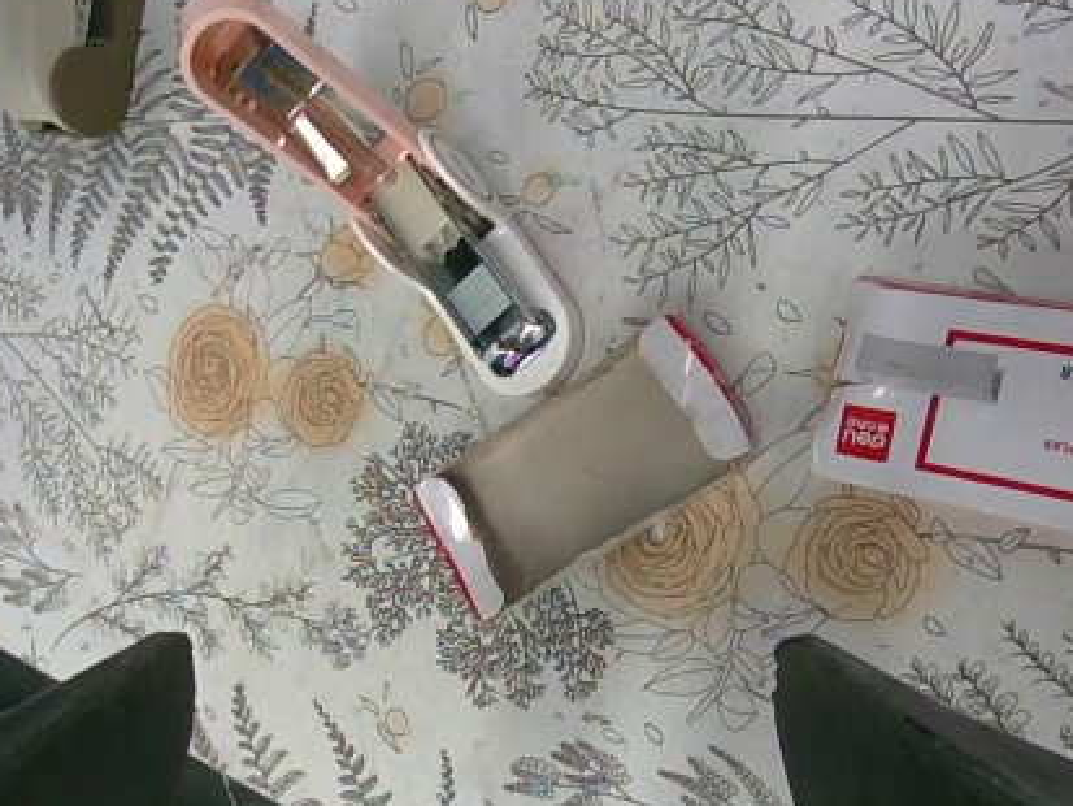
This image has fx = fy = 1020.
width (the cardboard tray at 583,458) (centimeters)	4
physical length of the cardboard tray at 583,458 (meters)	0.08
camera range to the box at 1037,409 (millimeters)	181
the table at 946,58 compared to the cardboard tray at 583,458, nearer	table
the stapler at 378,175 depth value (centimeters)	24
